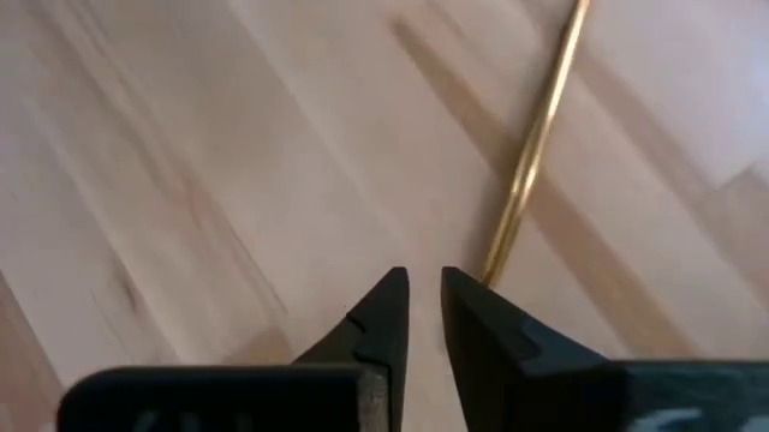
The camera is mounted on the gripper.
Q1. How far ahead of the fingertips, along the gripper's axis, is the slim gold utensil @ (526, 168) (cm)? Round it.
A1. 4 centimetres

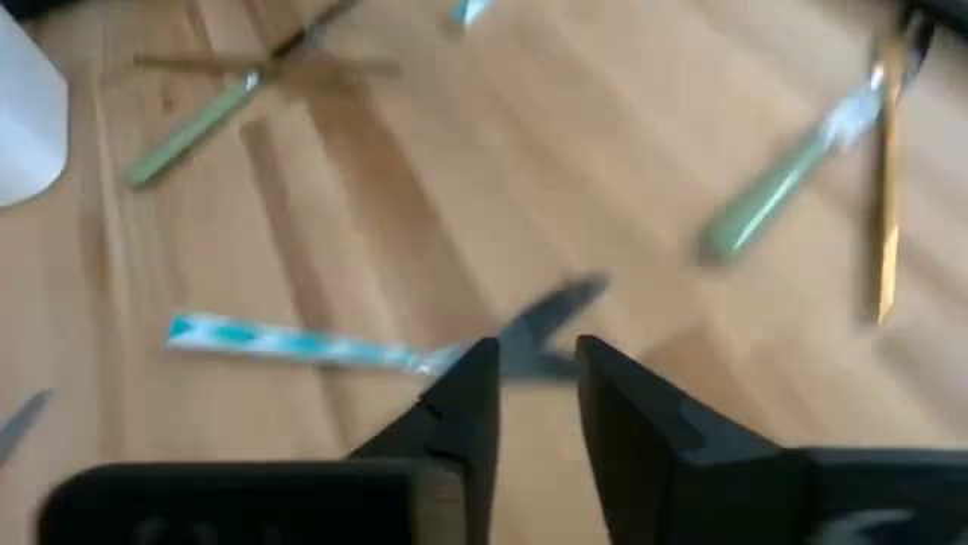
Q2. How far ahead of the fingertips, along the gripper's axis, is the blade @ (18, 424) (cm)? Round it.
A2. 9 centimetres

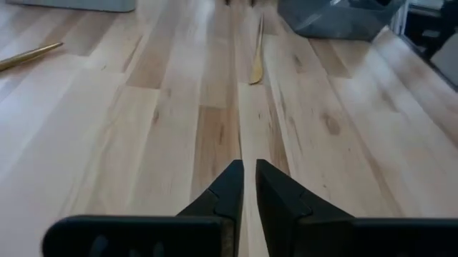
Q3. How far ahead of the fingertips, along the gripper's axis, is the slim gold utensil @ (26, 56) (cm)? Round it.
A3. 17 centimetres

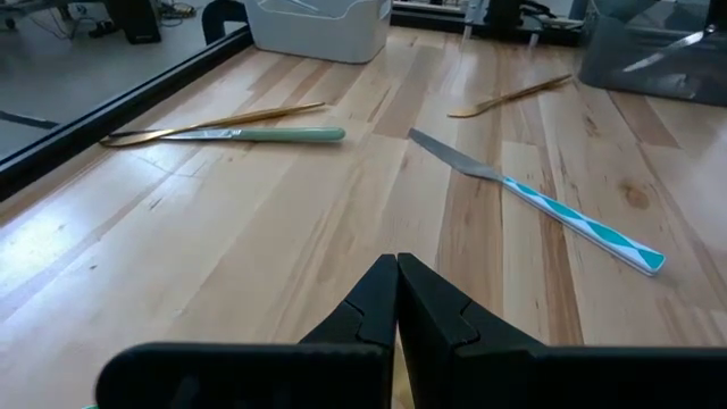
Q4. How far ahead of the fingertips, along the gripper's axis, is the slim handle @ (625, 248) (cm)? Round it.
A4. 13 centimetres

